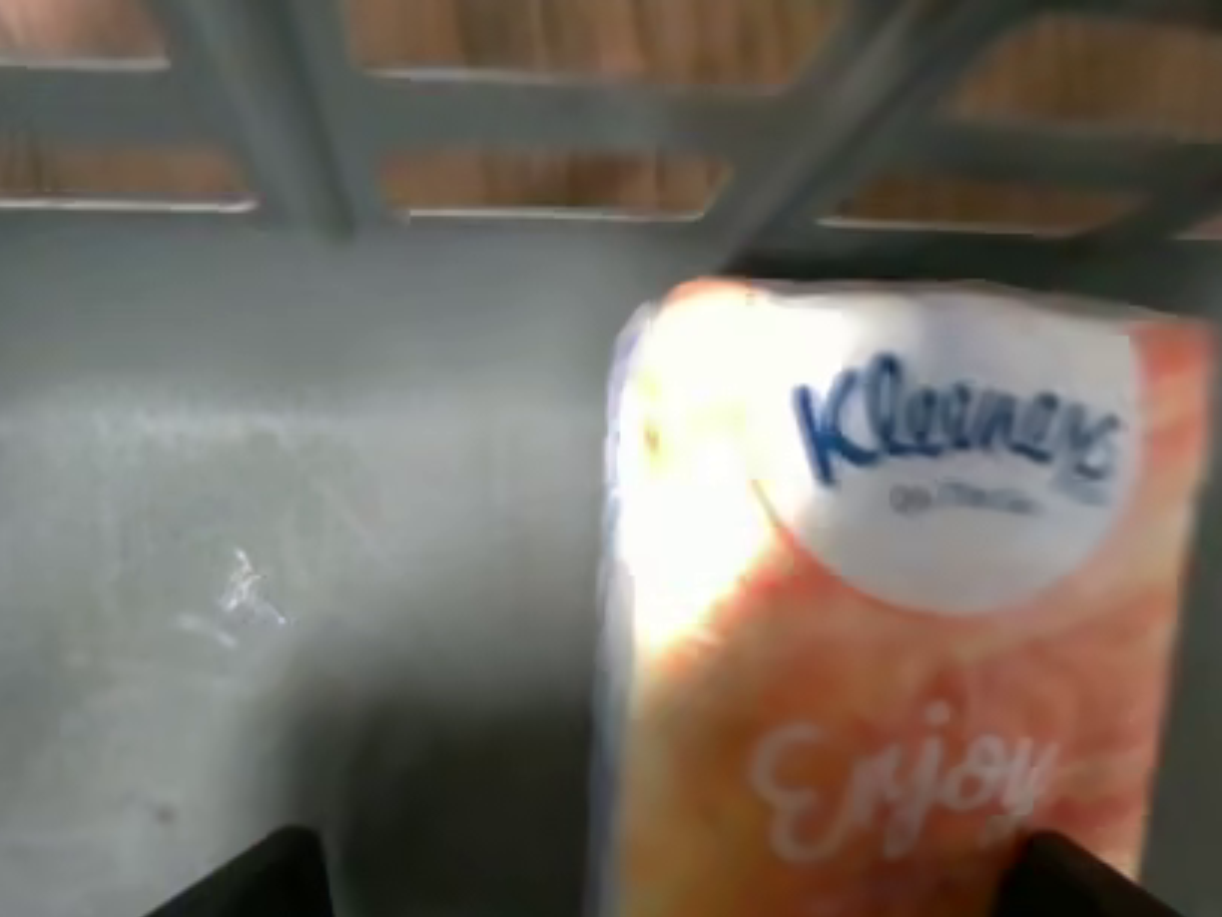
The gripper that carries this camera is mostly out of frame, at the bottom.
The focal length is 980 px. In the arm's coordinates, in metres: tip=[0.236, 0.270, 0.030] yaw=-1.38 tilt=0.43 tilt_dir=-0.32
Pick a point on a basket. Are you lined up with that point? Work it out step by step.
Basket: at (49, 600)
Going straight down, the gripper lands at: (646, 885)
Error right in the image ≈ -0.057 m
Error up in the image ≈ 0.027 m
Image right, in the arm's axes = (cos(yaw), sin(yaw)) = (cos(-1.38), sin(-1.38)) = (0.190, -0.982)
Image up, in the arm's axes = (-sin(yaw), cos(yaw)) = (0.982, 0.190)
Move = error right × image right + error up × image up = -0.057 × (0.190, -0.982) + 0.027 × (0.982, 0.190) = (0.016, 0.061) m
Target = tip + move = (0.236, 0.270) + (0.016, 0.061) = (0.252, 0.331) m
Distance to move = √(0.016² + 0.061²) = 0.063 m
Lined up (within 0.02 m)? 0.063 ≥ 0.02, so no
